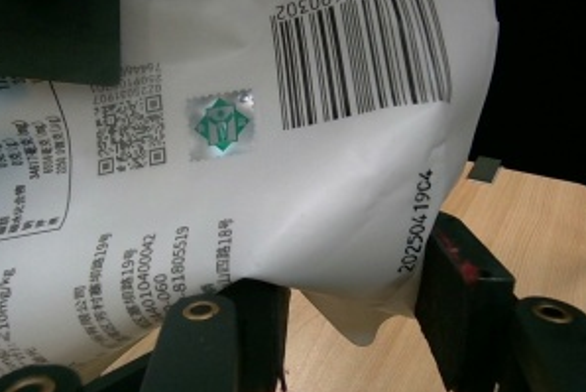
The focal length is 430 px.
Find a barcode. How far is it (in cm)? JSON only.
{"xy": [358, 50], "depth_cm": 7.2}
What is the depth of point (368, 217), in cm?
7.1
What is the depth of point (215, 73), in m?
0.08
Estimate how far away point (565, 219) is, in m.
0.31
